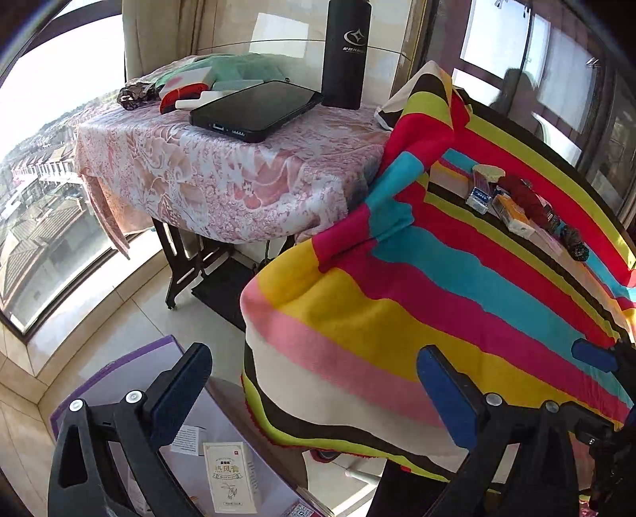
1. Depth estimate for the spot at x=406, y=278, please.
The camera is 174mm from the spot at x=406, y=278.
2. Quick one: depth of the spot at x=486, y=182?
The spot at x=486, y=182 sits about 330mm away.
3. Depth reading at the spot at x=106, y=264?
Around 802mm.
4. What's the z-distance of the spot at x=225, y=352 from the camera?
Somewhere near 769mm.
5. Tell me if the spot at x=123, y=316 is farther away than the spot at x=161, y=228.
yes
6. Find the depth of the spot at x=121, y=307.
Close to 798mm.
